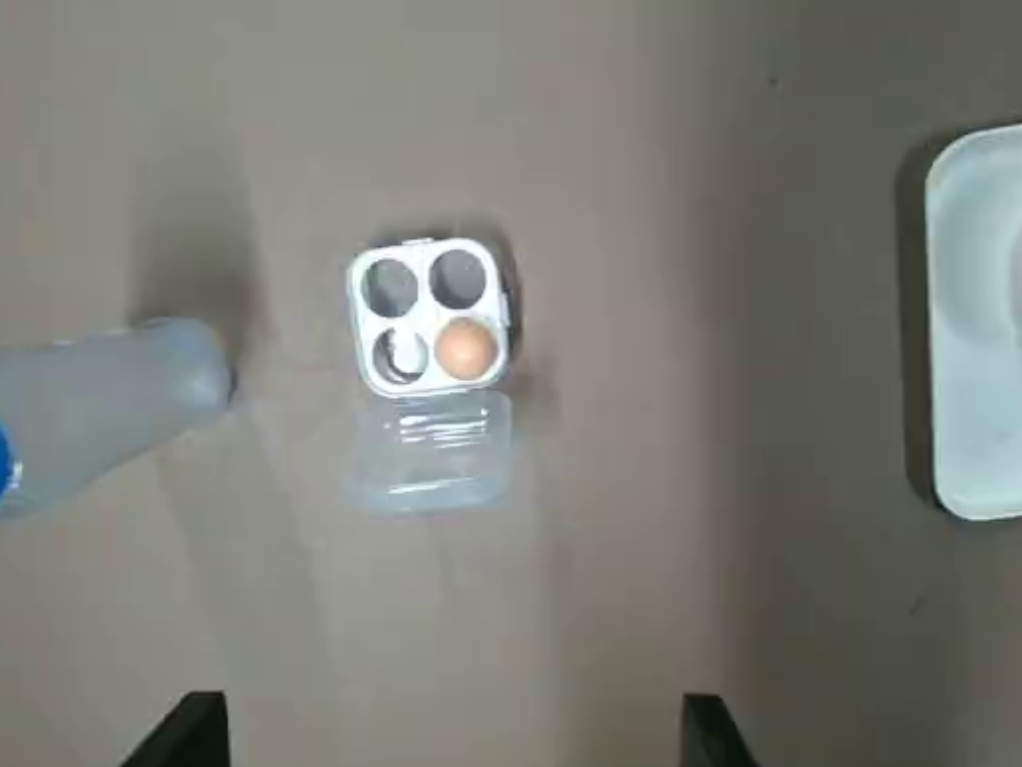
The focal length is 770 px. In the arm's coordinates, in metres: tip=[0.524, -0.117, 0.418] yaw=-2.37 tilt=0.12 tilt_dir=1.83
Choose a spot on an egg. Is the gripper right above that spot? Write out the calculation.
Egg: at (464, 343)
Going straight down, the gripper lands at: (533, 390)
Error right in the image ~ -0.044 m
Error up in the image ~ 0.039 m
Image right, in the arm's axes = (cos(yaw), sin(yaw)) = (cos(-2.37), sin(-2.37)) = (-0.717, -0.697)
Image up, in the arm's axes = (-sin(yaw), cos(yaw)) = (0.697, -0.717)
Move = error right * image right + error up * image up = -0.044 * (-0.717, -0.697) + 0.039 * (0.697, -0.717) = (0.059, 0.003) m
New position = tip + move = (0.524, -0.117) + (0.059, 0.003) = (0.583, -0.114) m
Length of the move = sqrt(0.059**2 + 0.003**2) = 0.059 m
Lined up (within 0.02 m)? 0.059 >= 0.02, so no
